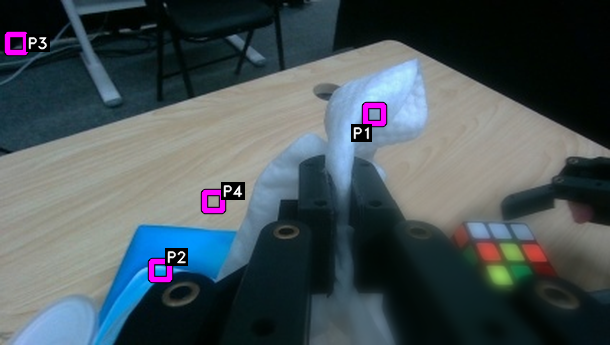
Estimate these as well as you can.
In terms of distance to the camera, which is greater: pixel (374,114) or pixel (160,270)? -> Pixel (160,270).
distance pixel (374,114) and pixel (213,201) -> Roughly 0.231 meters.
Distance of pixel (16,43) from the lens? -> Roughly 1.513 meters.
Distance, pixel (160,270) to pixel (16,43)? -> Roughly 1.994 meters.
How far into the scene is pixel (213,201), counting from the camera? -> Roughly 0.308 meters.
